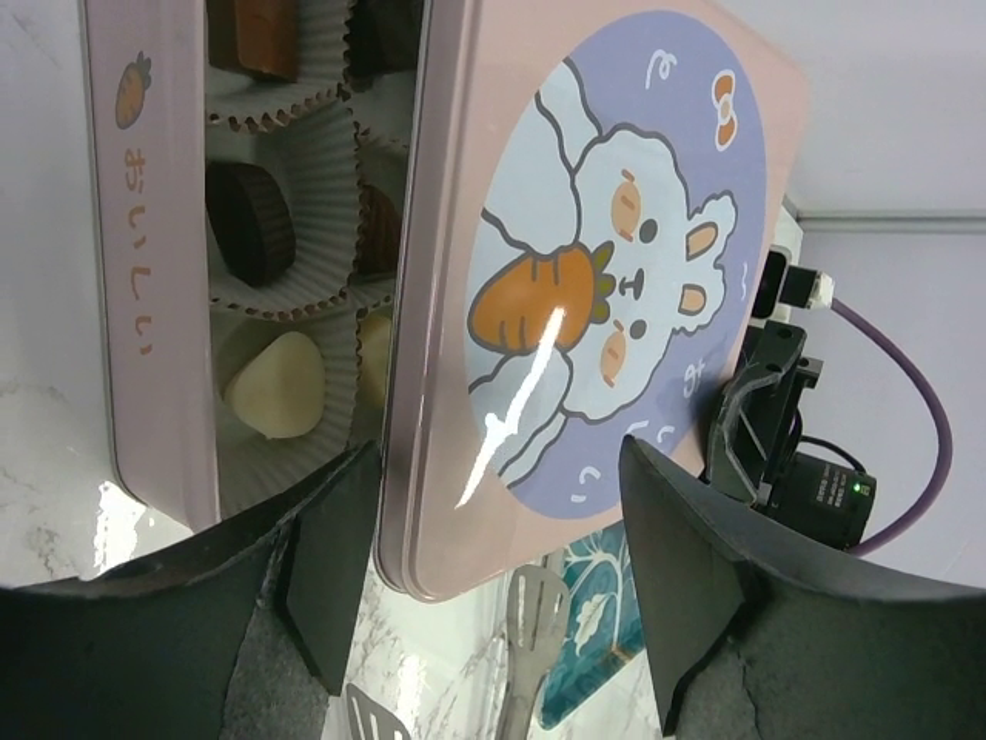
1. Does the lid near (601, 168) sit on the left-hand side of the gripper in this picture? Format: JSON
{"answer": false}
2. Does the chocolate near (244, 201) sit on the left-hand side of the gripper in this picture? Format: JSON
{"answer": true}
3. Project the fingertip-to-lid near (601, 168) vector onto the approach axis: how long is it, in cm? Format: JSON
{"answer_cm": 6.2}
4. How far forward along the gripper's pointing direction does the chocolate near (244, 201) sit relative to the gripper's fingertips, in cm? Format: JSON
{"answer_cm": 6.9}
